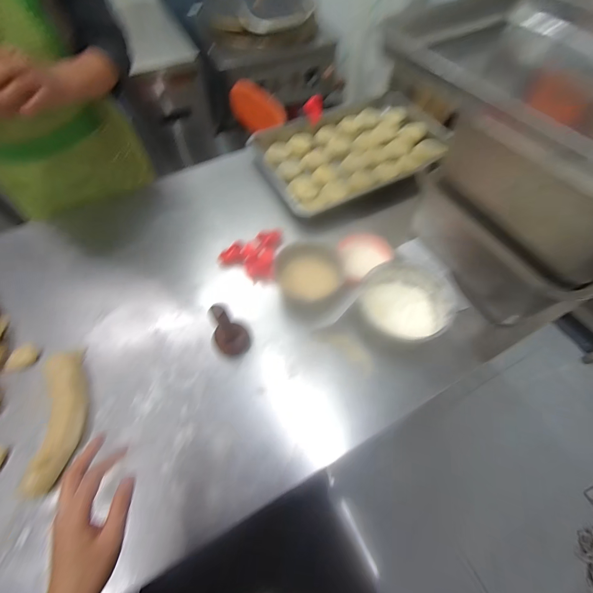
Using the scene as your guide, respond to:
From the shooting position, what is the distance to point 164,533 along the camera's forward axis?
16.11 inches

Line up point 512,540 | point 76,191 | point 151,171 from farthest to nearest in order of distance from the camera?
1. point 512,540
2. point 151,171
3. point 76,191

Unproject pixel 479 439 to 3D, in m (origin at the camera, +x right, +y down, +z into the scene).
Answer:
(0.802, 0.626, 1.279)

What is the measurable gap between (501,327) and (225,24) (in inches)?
65.00

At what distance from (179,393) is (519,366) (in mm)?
1432

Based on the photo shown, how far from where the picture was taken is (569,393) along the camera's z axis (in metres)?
1.246

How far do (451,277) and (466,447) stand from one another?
107.1cm

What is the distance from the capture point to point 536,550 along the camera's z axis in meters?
1.061

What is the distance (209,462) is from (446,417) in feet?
4.122

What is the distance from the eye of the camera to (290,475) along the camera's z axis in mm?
452

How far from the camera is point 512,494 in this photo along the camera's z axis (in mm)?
1166

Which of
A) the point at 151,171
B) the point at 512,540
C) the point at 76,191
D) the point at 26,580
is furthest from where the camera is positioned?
the point at 512,540

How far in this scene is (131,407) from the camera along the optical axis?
492 millimetres

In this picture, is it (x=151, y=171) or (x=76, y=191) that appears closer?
(x=76, y=191)

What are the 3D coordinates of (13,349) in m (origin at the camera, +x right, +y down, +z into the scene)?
(-0.524, 0.099, 0.541)

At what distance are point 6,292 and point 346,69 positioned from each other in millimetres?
1829

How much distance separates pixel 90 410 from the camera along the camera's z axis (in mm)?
489

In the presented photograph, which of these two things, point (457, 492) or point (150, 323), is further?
point (457, 492)

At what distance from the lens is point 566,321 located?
1266 mm

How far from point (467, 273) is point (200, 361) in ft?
1.767

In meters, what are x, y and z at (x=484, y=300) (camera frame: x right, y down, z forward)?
(0.367, 0.008, 0.571)

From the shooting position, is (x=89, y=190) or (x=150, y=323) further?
(x=89, y=190)

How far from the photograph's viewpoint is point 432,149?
761 mm
